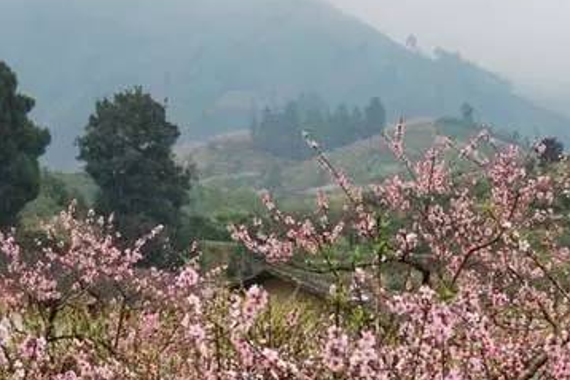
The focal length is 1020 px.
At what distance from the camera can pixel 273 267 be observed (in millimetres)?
21687

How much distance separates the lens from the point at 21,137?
7251 cm

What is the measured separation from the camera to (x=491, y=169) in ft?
53.1

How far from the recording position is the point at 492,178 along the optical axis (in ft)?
53.6

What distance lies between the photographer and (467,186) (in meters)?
18.2

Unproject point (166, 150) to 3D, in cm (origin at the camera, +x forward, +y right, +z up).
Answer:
(8001, -925, 310)

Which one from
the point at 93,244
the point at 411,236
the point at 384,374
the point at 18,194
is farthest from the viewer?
the point at 18,194

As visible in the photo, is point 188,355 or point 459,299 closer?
point 459,299

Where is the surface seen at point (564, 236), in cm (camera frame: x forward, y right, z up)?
(4421, 1218, -201)

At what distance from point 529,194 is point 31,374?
32.9 ft

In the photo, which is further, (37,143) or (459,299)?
(37,143)

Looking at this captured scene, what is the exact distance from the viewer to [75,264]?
24132mm

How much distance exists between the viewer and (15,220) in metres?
69.3

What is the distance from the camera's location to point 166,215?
75.5 metres

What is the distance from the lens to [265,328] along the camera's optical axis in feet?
34.2

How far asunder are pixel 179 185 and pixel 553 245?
62.9 meters

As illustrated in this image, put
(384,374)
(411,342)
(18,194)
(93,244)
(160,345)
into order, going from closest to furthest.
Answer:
(384,374) < (411,342) < (160,345) < (93,244) < (18,194)

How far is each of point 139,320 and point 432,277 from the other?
3.56 metres

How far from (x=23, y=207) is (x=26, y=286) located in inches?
2154

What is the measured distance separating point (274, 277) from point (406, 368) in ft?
99.0

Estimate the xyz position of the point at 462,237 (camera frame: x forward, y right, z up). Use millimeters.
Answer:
(16106, 2814, -757)

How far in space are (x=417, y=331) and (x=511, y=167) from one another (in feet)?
35.9

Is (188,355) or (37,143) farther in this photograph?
(37,143)
